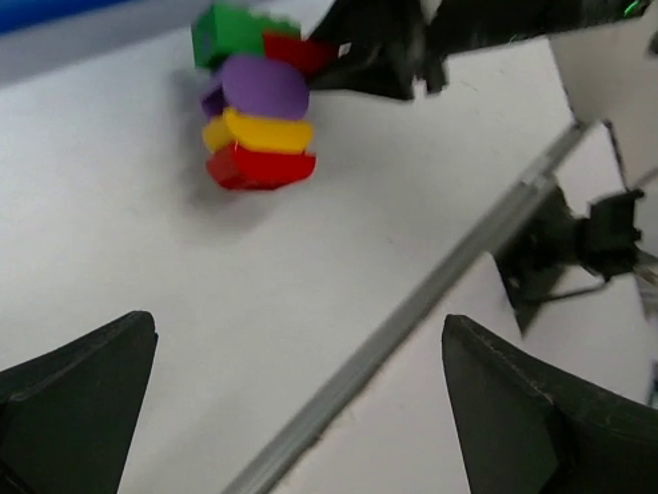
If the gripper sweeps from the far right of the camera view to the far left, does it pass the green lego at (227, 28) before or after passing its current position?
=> after
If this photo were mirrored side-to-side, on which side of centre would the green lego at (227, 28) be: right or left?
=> right
